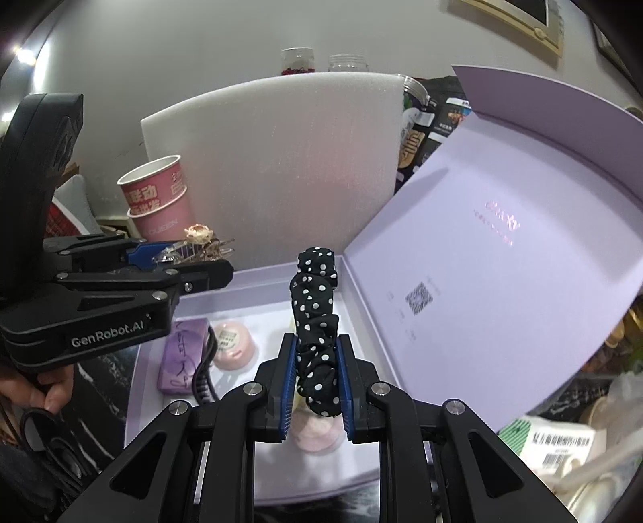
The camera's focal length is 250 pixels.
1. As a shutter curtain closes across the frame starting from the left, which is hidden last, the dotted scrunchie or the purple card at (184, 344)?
the dotted scrunchie
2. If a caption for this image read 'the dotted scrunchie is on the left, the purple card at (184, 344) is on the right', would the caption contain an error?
yes
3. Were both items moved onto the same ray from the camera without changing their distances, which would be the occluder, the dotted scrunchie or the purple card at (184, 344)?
the dotted scrunchie
